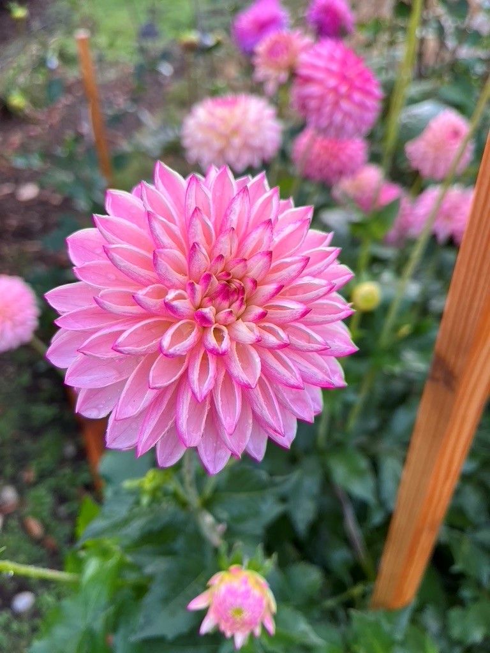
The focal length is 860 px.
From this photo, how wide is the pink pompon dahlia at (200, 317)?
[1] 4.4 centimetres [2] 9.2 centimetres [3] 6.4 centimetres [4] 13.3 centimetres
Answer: 4
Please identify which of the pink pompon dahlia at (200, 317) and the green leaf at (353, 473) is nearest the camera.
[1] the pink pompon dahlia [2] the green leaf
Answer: 1
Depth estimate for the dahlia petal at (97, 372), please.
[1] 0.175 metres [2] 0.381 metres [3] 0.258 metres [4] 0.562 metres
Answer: 2
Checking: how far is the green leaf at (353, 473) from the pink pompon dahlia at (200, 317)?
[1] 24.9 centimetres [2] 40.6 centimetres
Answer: 1
